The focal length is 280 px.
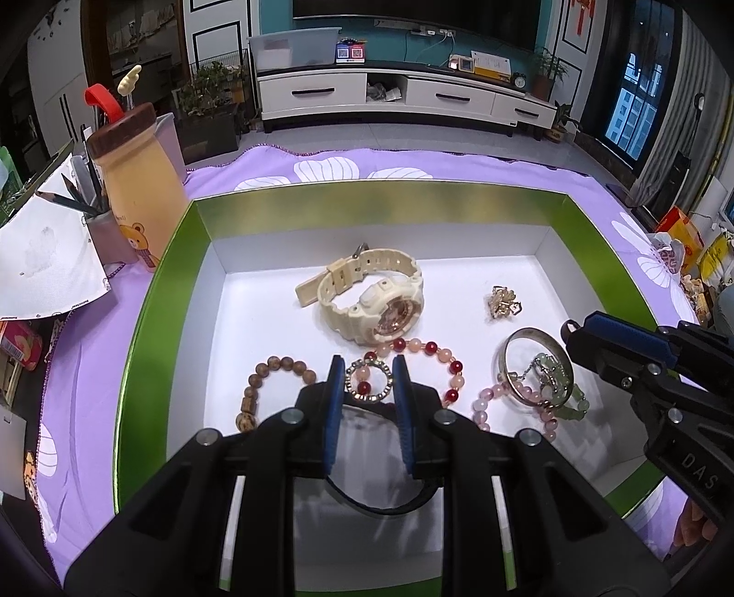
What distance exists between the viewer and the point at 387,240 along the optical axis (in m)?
0.195

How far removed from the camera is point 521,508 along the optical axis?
0.047 meters

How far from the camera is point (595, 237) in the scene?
0.495ft

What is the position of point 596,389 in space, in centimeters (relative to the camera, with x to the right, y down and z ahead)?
(17.2, 7.3, 14.9)

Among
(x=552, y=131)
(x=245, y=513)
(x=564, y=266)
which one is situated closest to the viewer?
(x=245, y=513)

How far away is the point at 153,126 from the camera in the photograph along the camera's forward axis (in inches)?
5.38

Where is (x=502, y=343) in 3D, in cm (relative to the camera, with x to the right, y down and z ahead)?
(9.2, 3.6, 17.5)

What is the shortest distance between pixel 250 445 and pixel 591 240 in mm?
232

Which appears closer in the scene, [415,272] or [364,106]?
[415,272]

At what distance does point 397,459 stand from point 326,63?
171.2 centimetres

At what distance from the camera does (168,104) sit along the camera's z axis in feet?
7.054

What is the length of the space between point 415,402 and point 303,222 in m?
0.130

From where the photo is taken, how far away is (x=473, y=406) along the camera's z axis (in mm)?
147

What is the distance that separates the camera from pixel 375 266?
0.645 ft

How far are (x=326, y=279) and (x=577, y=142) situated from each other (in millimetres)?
3037

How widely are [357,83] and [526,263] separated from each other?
154.6 centimetres

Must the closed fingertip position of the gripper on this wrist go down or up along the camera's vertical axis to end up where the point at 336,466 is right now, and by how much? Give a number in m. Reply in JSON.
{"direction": "down", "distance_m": 0.057}

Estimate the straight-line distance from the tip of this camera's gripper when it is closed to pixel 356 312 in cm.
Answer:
3.0

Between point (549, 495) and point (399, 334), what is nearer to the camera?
point (549, 495)

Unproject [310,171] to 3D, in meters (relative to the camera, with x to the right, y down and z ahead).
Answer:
(-0.064, -0.136, 0.298)

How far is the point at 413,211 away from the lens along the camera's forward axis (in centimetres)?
17.7

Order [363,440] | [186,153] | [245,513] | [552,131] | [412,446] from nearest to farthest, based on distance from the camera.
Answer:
[245,513] < [412,446] < [363,440] < [186,153] < [552,131]

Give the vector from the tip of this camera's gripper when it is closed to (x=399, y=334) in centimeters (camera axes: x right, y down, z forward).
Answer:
(2.0, -0.9, 4.0)

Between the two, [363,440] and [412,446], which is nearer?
[412,446]

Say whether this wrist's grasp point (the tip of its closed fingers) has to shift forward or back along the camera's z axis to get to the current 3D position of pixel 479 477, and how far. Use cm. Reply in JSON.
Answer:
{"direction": "back", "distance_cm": 7.7}

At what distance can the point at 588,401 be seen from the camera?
5.51 inches

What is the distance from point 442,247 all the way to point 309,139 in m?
1.438
